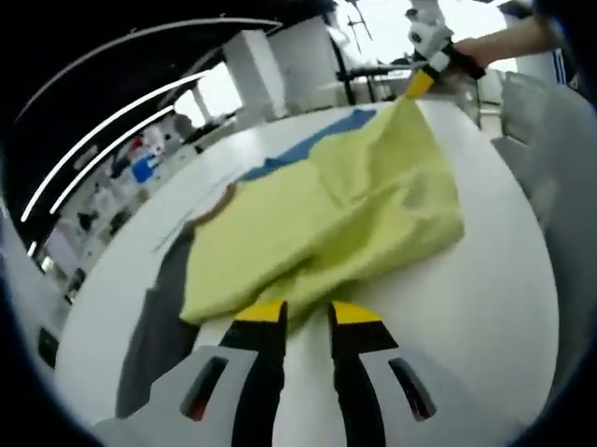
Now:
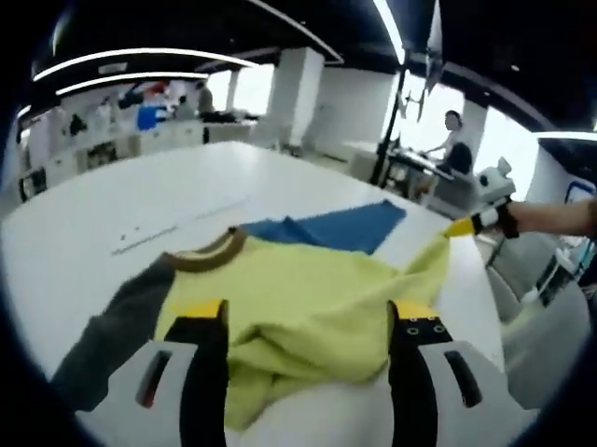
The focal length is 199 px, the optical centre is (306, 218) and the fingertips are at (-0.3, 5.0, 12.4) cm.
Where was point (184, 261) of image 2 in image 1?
[198, 219]
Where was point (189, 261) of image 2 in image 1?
[201, 217]
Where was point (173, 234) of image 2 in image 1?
[191, 214]
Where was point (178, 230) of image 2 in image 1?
[193, 212]
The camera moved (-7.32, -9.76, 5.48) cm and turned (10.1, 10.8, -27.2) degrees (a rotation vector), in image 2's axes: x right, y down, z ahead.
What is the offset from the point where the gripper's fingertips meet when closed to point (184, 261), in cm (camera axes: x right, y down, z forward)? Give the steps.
In image 1: (198, 219)
Lens distortion: too large to triangulate
Estimated depth ≈ 20.4 cm
Right of the camera ≈ -14.8 cm
Down from the camera ≈ 5.2 cm
Offset = (right, down, depth) - fingertips = (-14.8, 5.2, 20.4) - (-0.3, 5.0, 12.4) = (-14.5, 0.2, 8.0) cm
Would the fingertips close on that exact spot? no
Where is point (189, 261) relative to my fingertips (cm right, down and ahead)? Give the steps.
In image 1: (201, 217)
Lens distortion: too large to triangulate
Estimated depth ≈ 20.7 cm
Right of the camera ≈ -14.1 cm
Down from the camera ≈ 5.2 cm
Offset = (right, down, depth) - fingertips = (-14.1, 5.2, 20.7) - (-0.3, 5.0, 12.4) = (-13.8, 0.2, 8.3) cm
Would the fingertips close on that exact spot? no
